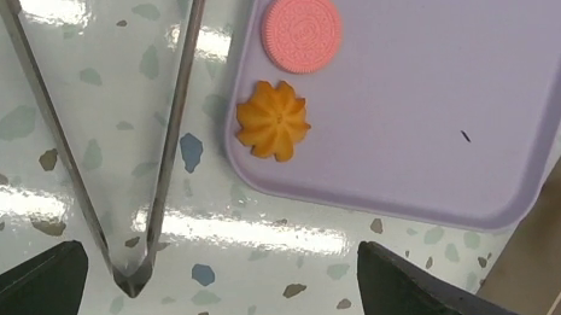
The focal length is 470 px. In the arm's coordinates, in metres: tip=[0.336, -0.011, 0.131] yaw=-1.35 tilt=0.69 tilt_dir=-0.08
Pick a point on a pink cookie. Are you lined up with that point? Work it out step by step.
Pink cookie: at (303, 23)
Going straight down, the gripper lands at: (177, 178)
Error right in the picture ≈ 0.067 m
Error up in the picture ≈ 0.084 m
Picture right, in the arm's axes = (cos(yaw), sin(yaw)) = (cos(-1.35), sin(-1.35)) = (0.219, -0.976)
Picture up, in the arm's axes = (-sin(yaw), cos(yaw)) = (0.976, 0.219)
Move = error right * picture right + error up * picture up = 0.067 * (0.219, -0.976) + 0.084 * (0.976, 0.219) = (0.097, -0.047) m
Target = tip + move = (0.336, -0.011) + (0.097, -0.047) = (0.433, -0.058) m
Distance to move = sqrt(0.097^2 + (-0.047)^2) = 0.108 m
Lined up (within 0.02 m)? 0.108 >= 0.02, so no
